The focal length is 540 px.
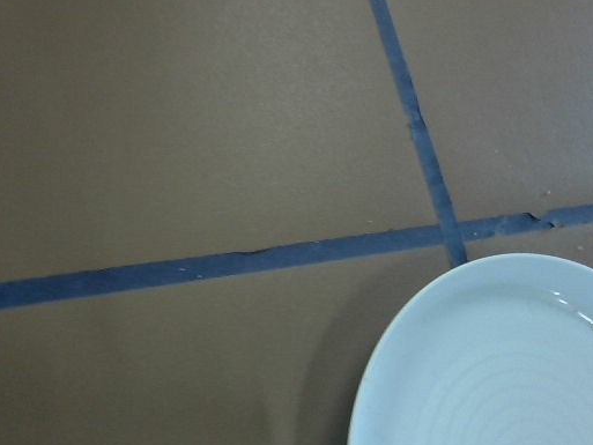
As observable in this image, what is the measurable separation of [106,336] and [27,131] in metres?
0.09

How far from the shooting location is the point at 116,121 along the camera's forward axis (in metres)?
0.22

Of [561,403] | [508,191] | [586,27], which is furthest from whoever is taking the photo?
[586,27]

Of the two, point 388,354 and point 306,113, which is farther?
point 306,113

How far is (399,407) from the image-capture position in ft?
0.71

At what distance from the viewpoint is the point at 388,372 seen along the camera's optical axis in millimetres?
213

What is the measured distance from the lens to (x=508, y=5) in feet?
1.02

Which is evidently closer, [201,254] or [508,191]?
[201,254]

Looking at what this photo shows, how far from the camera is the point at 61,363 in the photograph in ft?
0.62

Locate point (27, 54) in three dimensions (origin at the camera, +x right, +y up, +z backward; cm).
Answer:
(-11.2, 7.0, -22.0)

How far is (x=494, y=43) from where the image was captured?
29.9 cm

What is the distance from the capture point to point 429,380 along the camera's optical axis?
22.6cm

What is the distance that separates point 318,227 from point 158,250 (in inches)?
2.72

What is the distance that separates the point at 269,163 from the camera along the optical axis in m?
0.24

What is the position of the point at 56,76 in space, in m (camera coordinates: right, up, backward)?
(-0.100, 0.061, -0.221)

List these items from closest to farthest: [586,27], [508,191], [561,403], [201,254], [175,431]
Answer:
[175,431] → [201,254] → [561,403] → [508,191] → [586,27]

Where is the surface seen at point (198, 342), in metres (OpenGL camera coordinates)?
(-0.038, -0.047, -0.206)

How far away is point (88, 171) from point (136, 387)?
87 mm

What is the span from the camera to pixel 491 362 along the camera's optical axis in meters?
0.24

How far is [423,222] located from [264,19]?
12.3cm

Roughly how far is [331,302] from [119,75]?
5.22 inches

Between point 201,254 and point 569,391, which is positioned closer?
point 201,254

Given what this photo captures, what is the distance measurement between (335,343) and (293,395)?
28 mm
